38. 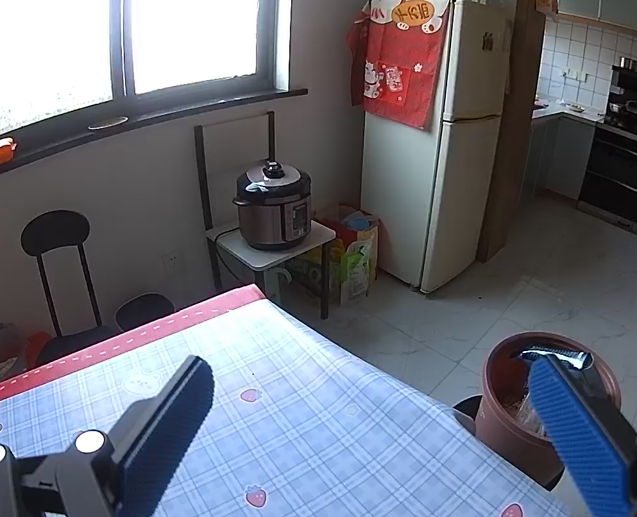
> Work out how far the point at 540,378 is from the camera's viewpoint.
The z-distance from the camera to the point at 540,378 is 0.3 ft.
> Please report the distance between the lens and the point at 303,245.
The point at 303,245 appears at a camera distance of 4.9 ft.
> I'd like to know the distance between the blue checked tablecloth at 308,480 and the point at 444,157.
The Euclidean distance from the blue checked tablecloth at 308,480 to the point at 444,157 measures 4.6 ft.
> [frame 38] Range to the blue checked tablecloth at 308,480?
The photo places the blue checked tablecloth at 308,480 at a depth of 1.4 ft.
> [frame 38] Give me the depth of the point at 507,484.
The scene depth at the point at 507,484 is 1.2 ft.
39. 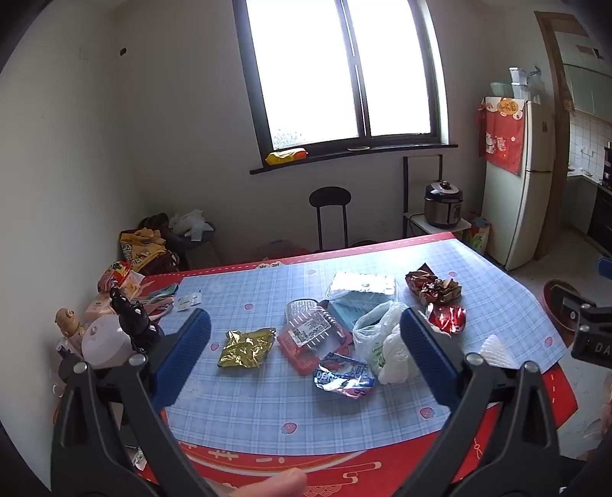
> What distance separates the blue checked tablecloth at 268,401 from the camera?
The camera is separated from the blue checked tablecloth at 268,401 by 1.3 ft.
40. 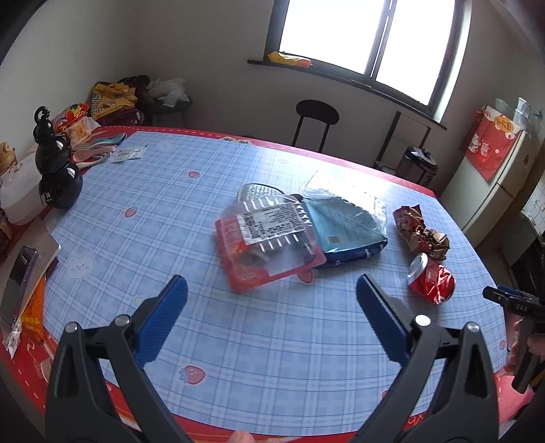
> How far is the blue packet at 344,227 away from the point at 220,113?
The distance of the blue packet at 344,227 from the point at 220,113 is about 3.9 ft.
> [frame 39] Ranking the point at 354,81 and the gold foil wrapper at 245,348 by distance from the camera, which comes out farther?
Of the point at 354,81 and the gold foil wrapper at 245,348, the camera is farther from the point at 354,81.
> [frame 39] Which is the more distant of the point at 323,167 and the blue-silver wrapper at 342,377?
Of the point at 323,167 and the blue-silver wrapper at 342,377, the one farther from the camera is the point at 323,167.
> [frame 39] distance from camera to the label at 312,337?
Measured from the camera, the label at 312,337 is 1.5 ft away.
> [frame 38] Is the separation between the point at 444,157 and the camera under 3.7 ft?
nope
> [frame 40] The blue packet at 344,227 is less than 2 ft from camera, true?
yep
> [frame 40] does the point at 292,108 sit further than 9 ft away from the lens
nope
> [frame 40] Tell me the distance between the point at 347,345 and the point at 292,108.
The vector from the point at 347,345 to the point at 292,108 has a length of 4.3 ft.
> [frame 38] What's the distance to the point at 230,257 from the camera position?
Looking through the camera, the point at 230,257 is about 5.1 ft away.
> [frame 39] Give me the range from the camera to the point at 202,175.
The z-distance from the camera to the point at 202,175 is 4.4 ft.
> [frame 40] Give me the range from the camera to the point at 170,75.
From where the picture was taken, the point at 170,75 is about 3.2 ft away.
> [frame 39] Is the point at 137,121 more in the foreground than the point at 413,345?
nope
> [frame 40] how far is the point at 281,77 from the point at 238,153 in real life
The distance from the point at 238,153 to the point at 281,77 is 2.8 ft.
